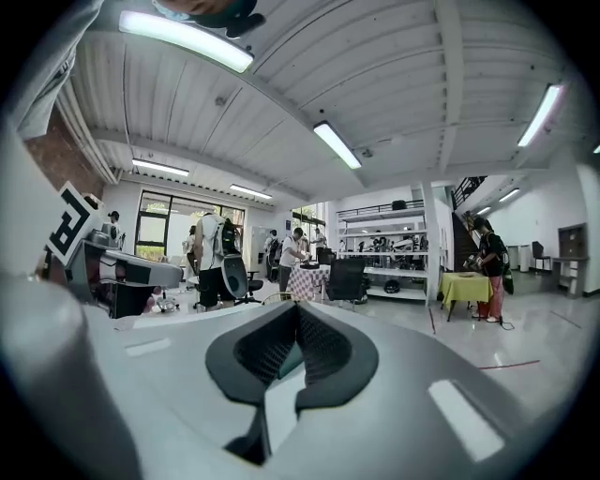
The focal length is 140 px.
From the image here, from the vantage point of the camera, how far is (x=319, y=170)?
2992 millimetres

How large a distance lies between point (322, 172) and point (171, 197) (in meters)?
4.484

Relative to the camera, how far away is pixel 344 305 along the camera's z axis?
2456 millimetres

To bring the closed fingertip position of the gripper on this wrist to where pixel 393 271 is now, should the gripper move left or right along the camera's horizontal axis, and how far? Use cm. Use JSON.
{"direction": "right", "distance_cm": 197.0}

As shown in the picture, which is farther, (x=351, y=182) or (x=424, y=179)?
(x=351, y=182)

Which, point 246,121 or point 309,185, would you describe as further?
point 309,185

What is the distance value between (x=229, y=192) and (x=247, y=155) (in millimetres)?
2272

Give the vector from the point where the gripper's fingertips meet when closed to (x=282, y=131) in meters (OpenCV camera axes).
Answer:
(-0.249, -1.670, 1.805)

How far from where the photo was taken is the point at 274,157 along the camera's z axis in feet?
8.455

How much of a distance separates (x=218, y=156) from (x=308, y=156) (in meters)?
1.812

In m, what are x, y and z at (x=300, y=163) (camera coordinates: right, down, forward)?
(0.028, -1.509, 2.785)

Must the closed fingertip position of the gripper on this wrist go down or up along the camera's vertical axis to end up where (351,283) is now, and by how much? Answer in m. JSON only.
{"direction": "down", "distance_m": 0.601}

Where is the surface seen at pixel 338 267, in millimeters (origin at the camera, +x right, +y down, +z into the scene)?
(524, 425, 1803)

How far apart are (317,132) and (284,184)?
2327 mm

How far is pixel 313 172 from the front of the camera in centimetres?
313.2

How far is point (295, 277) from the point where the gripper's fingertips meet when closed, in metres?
2.397

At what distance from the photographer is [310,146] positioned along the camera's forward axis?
2.248 m

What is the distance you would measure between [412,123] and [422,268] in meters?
3.070

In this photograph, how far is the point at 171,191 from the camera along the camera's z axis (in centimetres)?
332.8

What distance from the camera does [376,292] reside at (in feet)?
8.691

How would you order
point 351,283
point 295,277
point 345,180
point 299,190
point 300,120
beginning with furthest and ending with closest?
point 299,190, point 345,180, point 295,277, point 351,283, point 300,120

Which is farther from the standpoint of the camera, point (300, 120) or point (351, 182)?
point (351, 182)

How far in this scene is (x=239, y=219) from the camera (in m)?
4.966

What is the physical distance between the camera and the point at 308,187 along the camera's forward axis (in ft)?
12.966

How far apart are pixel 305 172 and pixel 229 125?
1.876 m

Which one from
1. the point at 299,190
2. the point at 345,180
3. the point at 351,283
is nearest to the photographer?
the point at 351,283

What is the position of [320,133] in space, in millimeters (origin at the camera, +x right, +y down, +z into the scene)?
(261, -1265, 1527)
